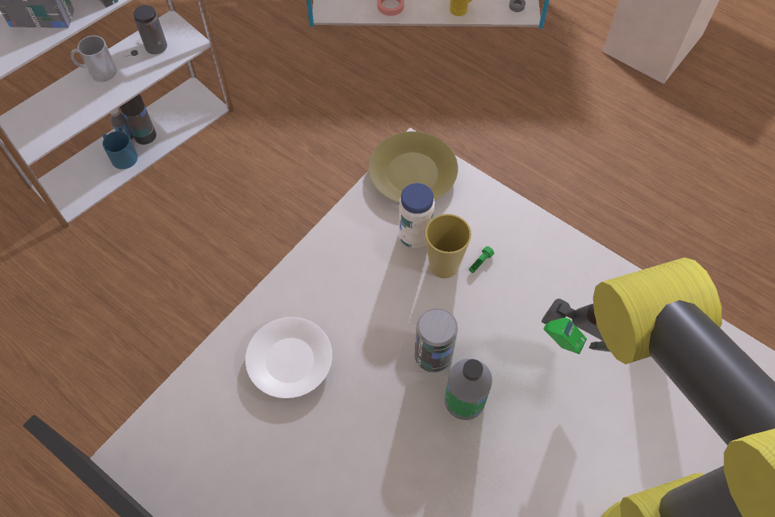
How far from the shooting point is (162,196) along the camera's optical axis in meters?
2.566

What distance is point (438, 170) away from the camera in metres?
1.524

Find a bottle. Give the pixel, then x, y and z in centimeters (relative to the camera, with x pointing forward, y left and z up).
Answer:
(467, 388), at (118.8, -12.3, -19.9)

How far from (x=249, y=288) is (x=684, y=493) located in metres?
1.688

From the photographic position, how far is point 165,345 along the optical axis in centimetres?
230.9

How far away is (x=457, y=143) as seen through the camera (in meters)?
2.671

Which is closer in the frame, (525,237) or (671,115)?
(525,237)

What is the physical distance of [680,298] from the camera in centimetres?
86.9

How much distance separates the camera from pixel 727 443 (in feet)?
2.513

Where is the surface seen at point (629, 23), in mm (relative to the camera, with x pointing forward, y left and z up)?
(2700, -840, 817)

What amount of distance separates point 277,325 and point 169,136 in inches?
60.51

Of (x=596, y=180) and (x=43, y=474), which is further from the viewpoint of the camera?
(x=596, y=180)

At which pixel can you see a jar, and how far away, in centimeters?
(415, 214), 134.2 centimeters

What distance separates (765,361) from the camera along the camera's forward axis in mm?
1335

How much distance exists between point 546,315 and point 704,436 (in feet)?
1.191

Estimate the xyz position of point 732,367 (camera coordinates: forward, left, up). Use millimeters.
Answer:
(779, -346, -110)

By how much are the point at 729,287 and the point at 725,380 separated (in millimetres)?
1781

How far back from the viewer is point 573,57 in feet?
9.388

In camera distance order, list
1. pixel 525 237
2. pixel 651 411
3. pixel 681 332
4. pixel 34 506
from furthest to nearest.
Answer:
1. pixel 34 506
2. pixel 525 237
3. pixel 651 411
4. pixel 681 332
